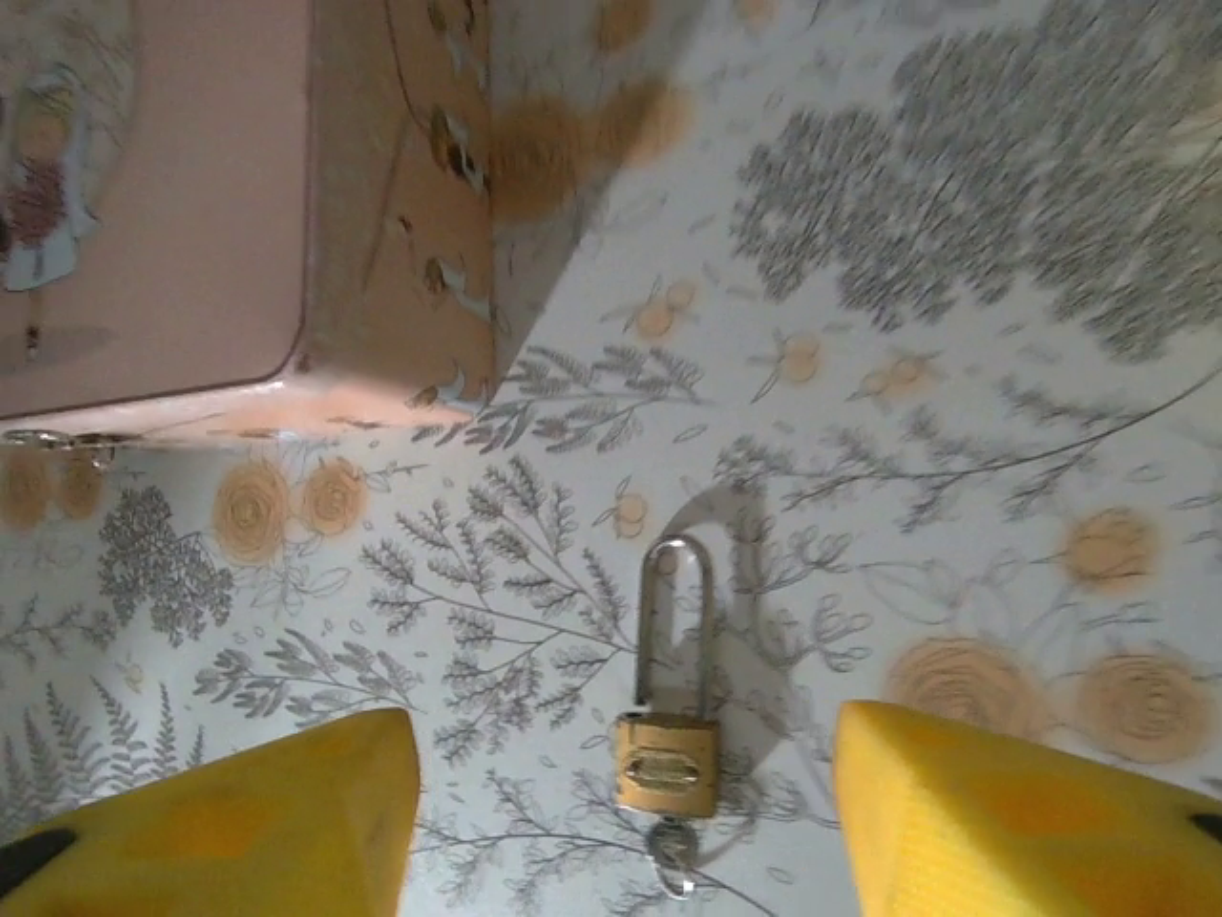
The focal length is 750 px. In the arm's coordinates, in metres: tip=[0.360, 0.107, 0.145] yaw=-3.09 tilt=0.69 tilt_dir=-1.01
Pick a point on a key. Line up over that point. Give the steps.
Key: at (673, 851)
Going straight down, the gripper lands at: (793, 641)
Offset right in the picture: about -0.039 m
Offset up in the picture: about -0.061 m
Picture right, in the arm's axes = (cos(yaw), sin(yaw)) = (cos(-3.09), sin(-3.09)) = (-0.999, -0.052)
Picture up, in the arm's axes = (-sin(yaw), cos(yaw)) = (0.052, -0.999)
Move = offset right * picture right + offset up * picture up = -0.039 * (-0.999, -0.052) + (-0.061) * (0.052, -0.999) = (0.036, 0.063) m
Target = tip + move = (0.360, 0.107) + (0.036, 0.063) = (0.396, 0.170) m
Distance to move = sqrt(0.036^2 + 0.063^2) = 0.073 m
Lined up before the move (within 0.02 m)? 0.073 >= 0.02, so no
